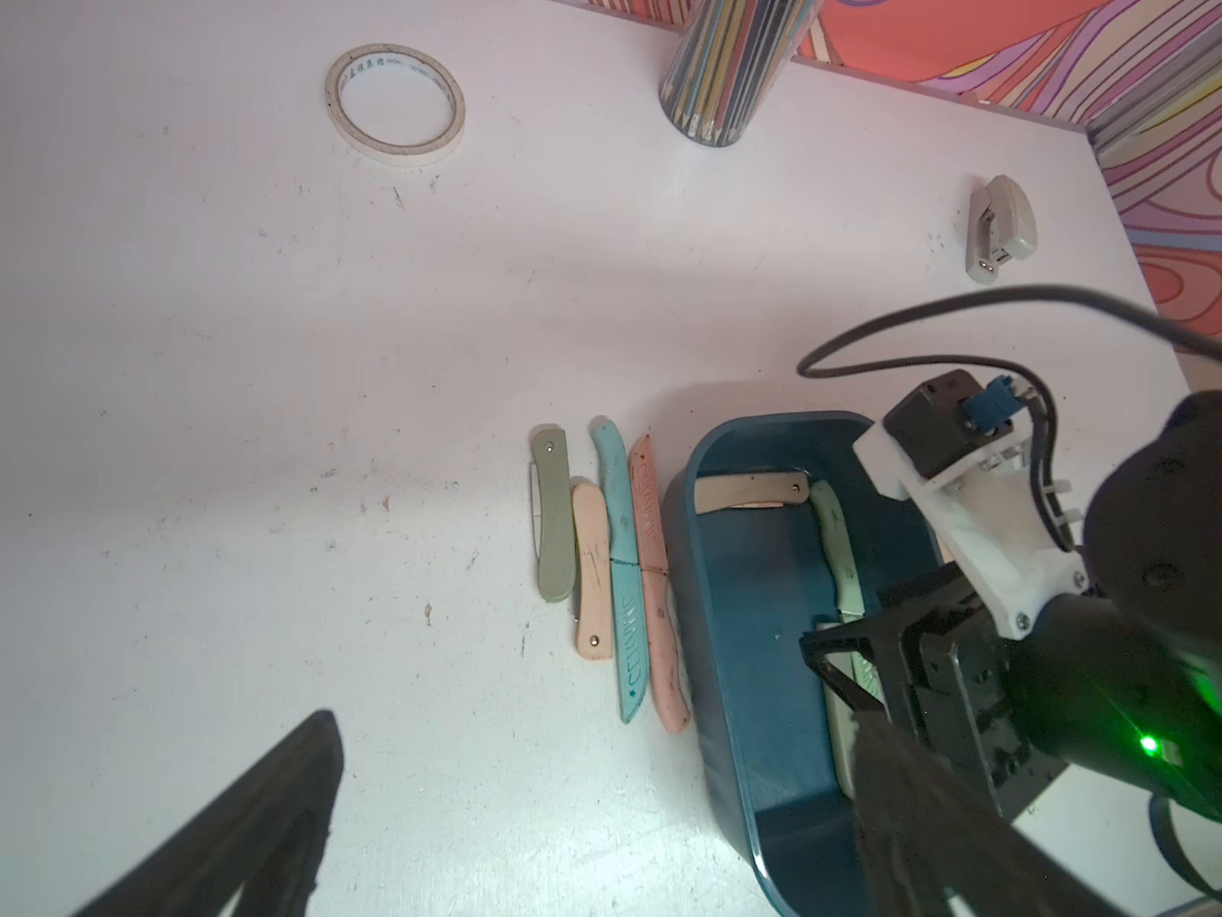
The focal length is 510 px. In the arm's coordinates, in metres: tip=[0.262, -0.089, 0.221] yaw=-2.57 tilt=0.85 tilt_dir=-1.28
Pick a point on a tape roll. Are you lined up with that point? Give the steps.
Tape roll: pixel (365, 59)
Where the gripper would land if lowered straight down: (477, 676)
Gap right in the image ≈ -0.103 m
Gap up in the image ≈ 0.380 m
Image right, in the arm's axes = (cos(yaw), sin(yaw)) = (cos(-2.57), sin(-2.57)) = (-0.841, -0.541)
Image up, in the arm's axes = (-sin(yaw), cos(yaw)) = (0.541, -0.841)
Move = gap right · image right + gap up · image up = -0.103 · (-0.841, -0.541) + 0.380 · (0.541, -0.841) = (0.292, -0.264) m
Target = tip + move = (0.262, -0.089) + (0.292, -0.264) = (0.554, -0.353) m
Distance to move = √(0.292² + (-0.264)²) = 0.394 m
Lined up (within 0.02 m)? 0.394 ≥ 0.02, so no
